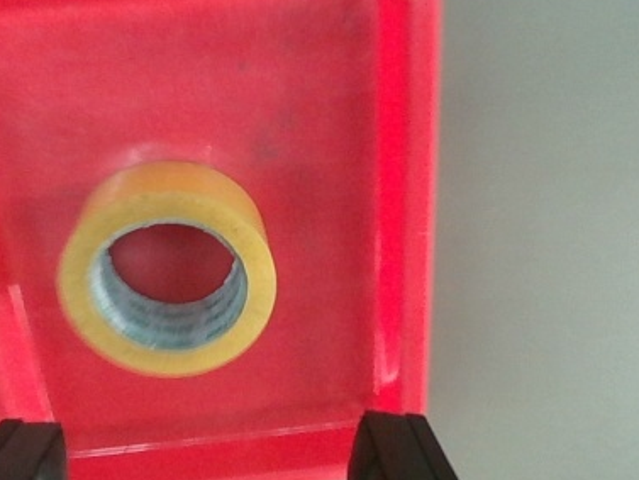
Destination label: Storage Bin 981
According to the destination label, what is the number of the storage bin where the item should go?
The item should go to storage bin 981.

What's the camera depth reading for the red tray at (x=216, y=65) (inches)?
13.4

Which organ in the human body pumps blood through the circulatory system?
The heart

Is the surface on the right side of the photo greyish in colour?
Yes, it is.

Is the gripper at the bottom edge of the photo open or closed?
The gripper is open.

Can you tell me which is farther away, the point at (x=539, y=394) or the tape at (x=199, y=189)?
point at (x=539, y=394)

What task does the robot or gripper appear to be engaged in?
It appears to be picking up a roll of tape from a red tray or placing it there.

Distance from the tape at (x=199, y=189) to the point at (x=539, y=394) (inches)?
11.5

